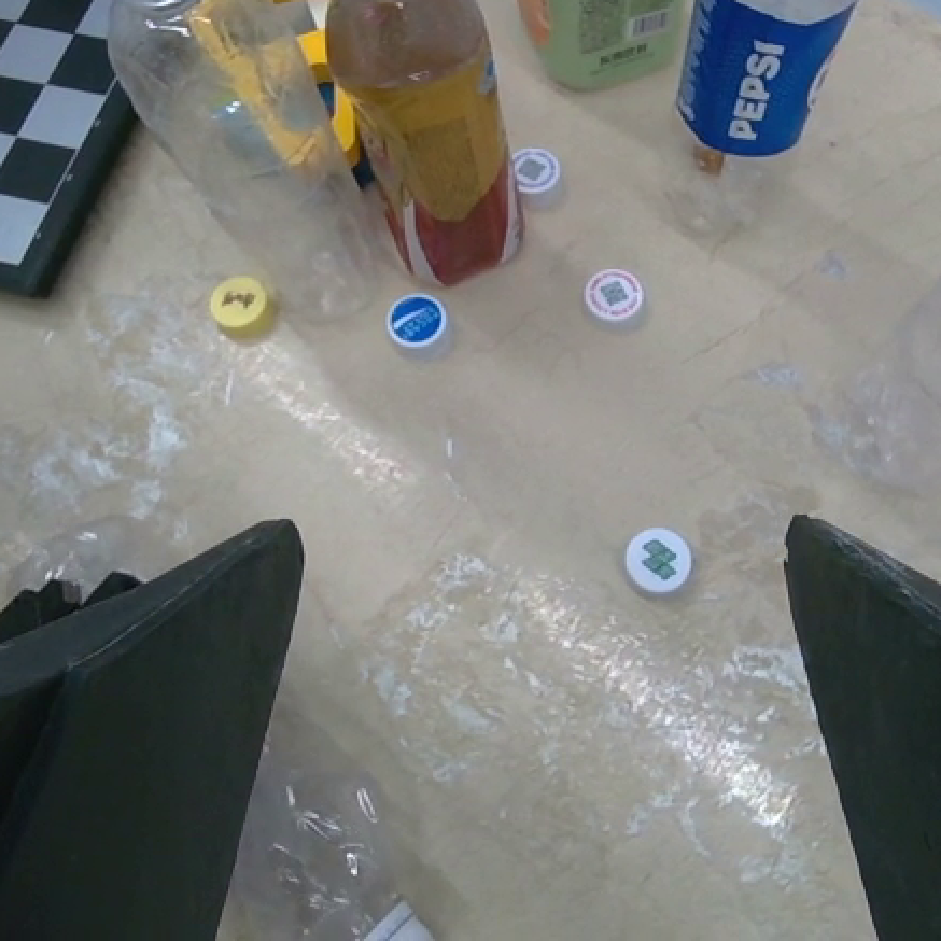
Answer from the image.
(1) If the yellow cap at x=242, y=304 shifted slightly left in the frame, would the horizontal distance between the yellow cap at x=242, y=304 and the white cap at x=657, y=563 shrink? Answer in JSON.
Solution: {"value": "no"}
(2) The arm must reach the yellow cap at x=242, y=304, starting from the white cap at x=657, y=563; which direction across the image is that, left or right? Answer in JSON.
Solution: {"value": "left"}
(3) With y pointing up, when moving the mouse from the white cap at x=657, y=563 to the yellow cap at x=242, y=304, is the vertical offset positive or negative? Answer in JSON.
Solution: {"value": "positive"}
